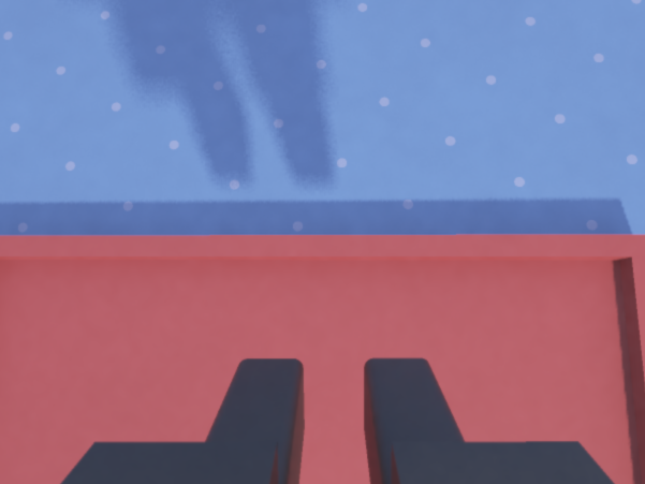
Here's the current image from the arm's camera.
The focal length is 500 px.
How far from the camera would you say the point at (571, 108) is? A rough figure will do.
173 mm
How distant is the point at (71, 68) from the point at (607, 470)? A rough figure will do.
226 mm
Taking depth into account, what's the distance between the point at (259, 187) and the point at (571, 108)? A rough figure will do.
111 mm
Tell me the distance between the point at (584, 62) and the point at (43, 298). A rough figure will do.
203 mm
